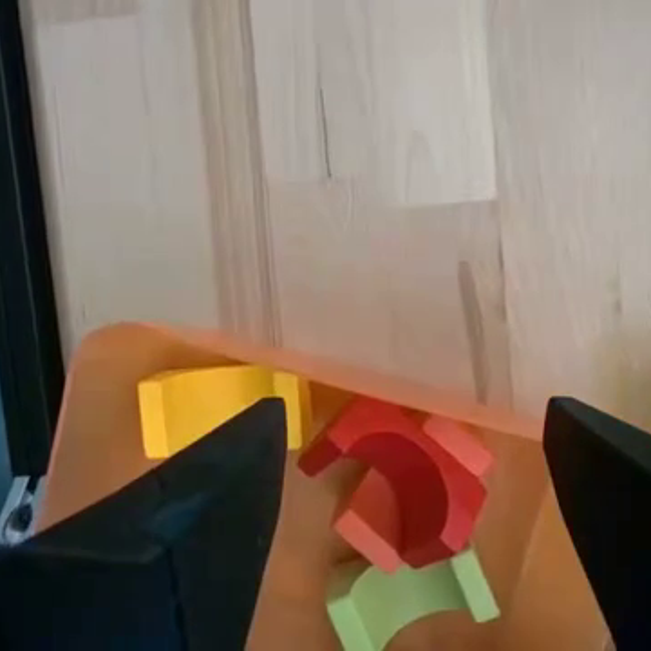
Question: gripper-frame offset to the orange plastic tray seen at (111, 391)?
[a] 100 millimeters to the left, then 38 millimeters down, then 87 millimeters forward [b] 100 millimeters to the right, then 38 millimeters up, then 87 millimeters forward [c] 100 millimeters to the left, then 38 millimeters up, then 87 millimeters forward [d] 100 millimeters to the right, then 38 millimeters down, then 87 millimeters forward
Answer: [a]

